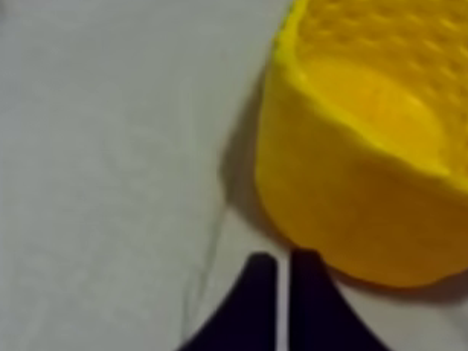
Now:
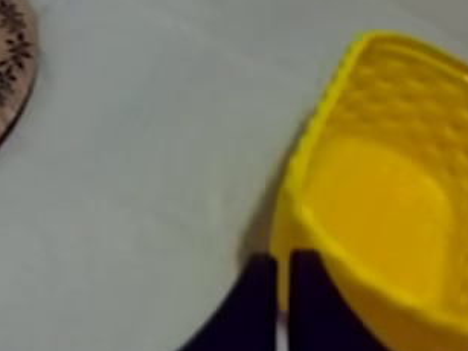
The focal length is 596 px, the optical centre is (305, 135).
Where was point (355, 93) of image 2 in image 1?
[329, 6]
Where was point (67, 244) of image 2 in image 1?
[27, 170]
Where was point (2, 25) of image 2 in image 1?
out of view
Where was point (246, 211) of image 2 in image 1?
[224, 130]
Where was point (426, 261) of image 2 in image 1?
hidden
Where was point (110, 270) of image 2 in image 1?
[77, 195]
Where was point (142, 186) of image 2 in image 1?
[108, 108]
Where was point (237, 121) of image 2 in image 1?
[205, 45]
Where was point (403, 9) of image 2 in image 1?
out of view
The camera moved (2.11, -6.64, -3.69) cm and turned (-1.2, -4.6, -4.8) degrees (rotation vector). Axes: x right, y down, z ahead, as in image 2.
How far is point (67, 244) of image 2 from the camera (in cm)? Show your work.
Same point in image 1: (27, 170)
Lens distortion: too large to triangulate
Depth ~ 33.8 cm
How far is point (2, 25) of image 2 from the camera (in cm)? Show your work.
Same point in image 1: out of view, so can't triangulate
Depth ~ 40.7 cm
